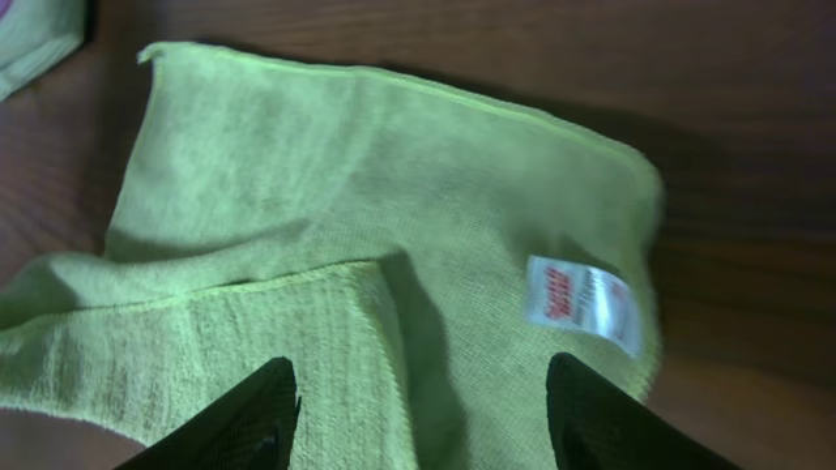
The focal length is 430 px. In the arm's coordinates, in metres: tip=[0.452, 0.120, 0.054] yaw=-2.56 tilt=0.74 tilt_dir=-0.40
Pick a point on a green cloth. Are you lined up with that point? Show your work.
Green cloth: at (346, 196)
Going straight down, the gripper lands at: (491, 358)
Offset right in the image ≈ -0.063 m
Offset up in the image ≈ 0.065 m
Image right, in the arm's axes = (cos(yaw), sin(yaw)) = (cos(-2.56), sin(-2.56)) = (-0.836, -0.549)
Image up, in the arm's axes = (-sin(yaw), cos(yaw)) = (0.549, -0.836)
Move = offset right × image right + offset up × image up = -0.063 × (-0.836, -0.549) + 0.065 × (0.549, -0.836) = (0.088, -0.020) m
Goal = tip + move = (0.452, 0.120) + (0.088, -0.020) = (0.540, 0.100) m
Distance to move = √(0.088² + (-0.020)²) = 0.090 m
Lined up (within 0.02 m)? 0.090 ≥ 0.02, so no
